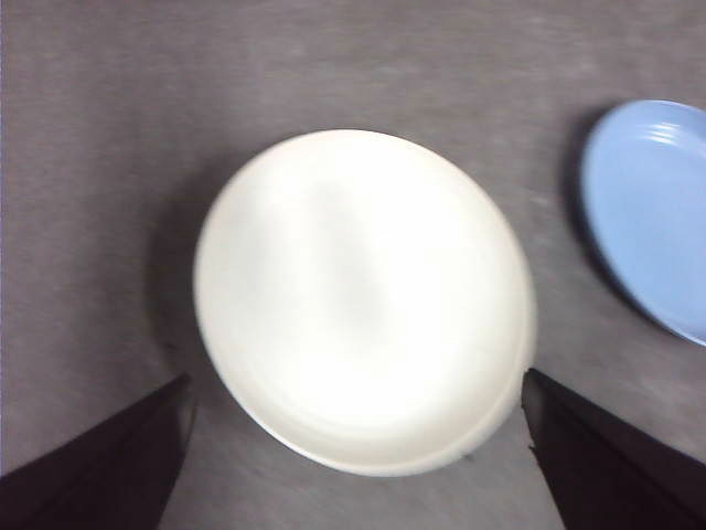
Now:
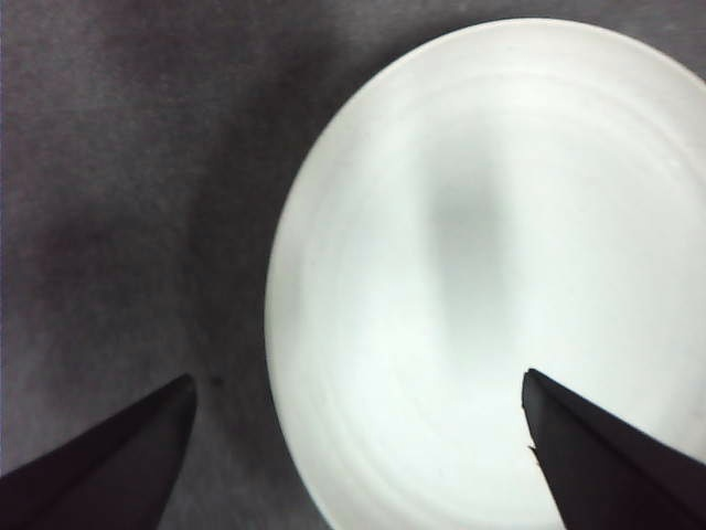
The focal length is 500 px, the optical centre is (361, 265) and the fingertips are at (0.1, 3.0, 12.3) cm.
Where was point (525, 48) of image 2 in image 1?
[357, 144]
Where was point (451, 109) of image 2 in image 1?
[317, 173]
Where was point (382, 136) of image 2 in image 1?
[273, 188]
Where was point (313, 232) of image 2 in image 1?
[226, 248]
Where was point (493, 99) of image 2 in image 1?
[343, 170]
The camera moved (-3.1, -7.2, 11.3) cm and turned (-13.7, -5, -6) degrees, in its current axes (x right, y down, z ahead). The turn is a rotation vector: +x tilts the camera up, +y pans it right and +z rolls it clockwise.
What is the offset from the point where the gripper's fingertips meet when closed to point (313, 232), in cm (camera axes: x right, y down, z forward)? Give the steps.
Match in image 1: (226, 248)
Lens distortion: small
With the camera's turn undone = (226, 248) rotated by (13.7, 5, 6) degrees = (276, 114)
Disparity in y = 114 - 232 = -118 px
Pixels from centre = 114 - 265 = -151 px
Depth = (focal length · move down - pixels from centre · move ahead) / disparity = (500 · (-7.2) - (-151) · 11.3) / (-118) = (-3600 - (-1706.3)) / (-118) = -1893.7 / (-118) = 16.0 cm
Right of the camera = (x - centre x) · depth / focal length = (313 - 361) · 16.0 / 500 = -1.5 cm
Down from the camera = (y - centre y) · depth / focal length = (232 - 265) · 16.0 / 500 = -1.1 cm
From the fingertips = (right, down, depth) - fingertips = (-1.5, -1.1, 16.0) - (0.1, 3.0, 12.3) = (-1.6, -4.1, 3.7) cm
If I closed now, would that point be between the fingertips? no
